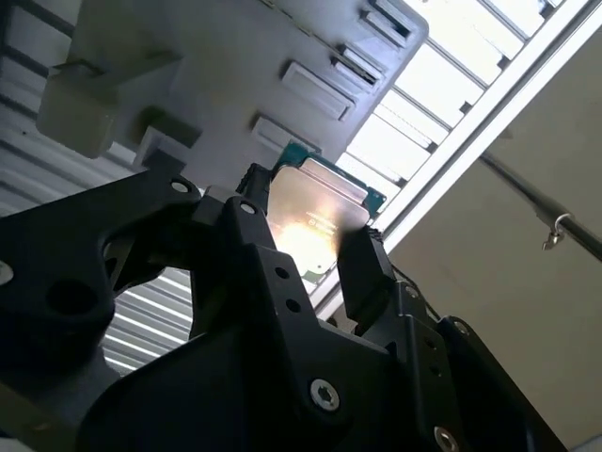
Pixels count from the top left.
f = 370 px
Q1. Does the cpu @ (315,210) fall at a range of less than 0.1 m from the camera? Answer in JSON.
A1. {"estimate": false}

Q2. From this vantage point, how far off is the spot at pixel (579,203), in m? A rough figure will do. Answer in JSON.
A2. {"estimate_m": 1.3}

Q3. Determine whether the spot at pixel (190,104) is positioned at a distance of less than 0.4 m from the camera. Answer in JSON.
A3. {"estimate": true}

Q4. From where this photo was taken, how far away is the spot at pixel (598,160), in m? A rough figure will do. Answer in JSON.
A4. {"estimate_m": 1.2}

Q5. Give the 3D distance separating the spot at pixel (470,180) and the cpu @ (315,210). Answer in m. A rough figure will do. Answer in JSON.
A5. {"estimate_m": 1.2}

